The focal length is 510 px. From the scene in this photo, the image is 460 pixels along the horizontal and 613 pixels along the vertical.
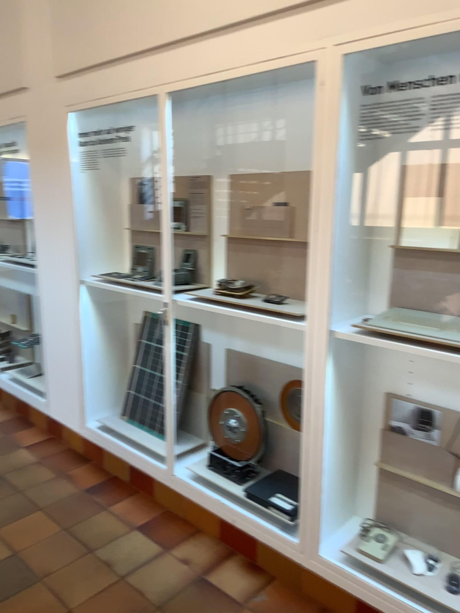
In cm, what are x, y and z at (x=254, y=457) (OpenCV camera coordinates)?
(13, 84, 270)

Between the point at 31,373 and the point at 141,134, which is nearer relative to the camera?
the point at 141,134

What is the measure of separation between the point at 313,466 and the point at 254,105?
5.59 ft

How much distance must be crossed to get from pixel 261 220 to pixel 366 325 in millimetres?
879

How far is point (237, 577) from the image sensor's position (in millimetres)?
2258

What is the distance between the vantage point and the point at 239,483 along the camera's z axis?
2.58m

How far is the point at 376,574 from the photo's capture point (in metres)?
2.00

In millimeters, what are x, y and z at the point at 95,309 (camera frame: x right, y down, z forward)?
(-872, 60, 3330)

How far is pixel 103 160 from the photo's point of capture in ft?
10.5

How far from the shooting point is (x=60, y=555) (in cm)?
236

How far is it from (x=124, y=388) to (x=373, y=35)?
265cm

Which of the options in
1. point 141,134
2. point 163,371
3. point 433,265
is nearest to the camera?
point 433,265

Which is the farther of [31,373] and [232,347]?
[31,373]

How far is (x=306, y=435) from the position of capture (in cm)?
205

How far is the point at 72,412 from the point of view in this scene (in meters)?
3.43

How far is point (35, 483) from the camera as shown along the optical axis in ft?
9.68

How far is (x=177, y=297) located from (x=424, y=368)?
1.20m

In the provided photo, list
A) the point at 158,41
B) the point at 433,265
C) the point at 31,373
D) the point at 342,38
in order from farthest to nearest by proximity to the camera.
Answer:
the point at 31,373
the point at 158,41
the point at 433,265
the point at 342,38

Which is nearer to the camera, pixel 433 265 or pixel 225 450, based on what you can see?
pixel 433 265

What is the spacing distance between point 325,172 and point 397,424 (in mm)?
1106

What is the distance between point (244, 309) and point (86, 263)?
134 centimetres

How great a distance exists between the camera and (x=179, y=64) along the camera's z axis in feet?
7.45

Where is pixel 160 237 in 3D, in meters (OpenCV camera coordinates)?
(-0.33, -0.31, 2.47)
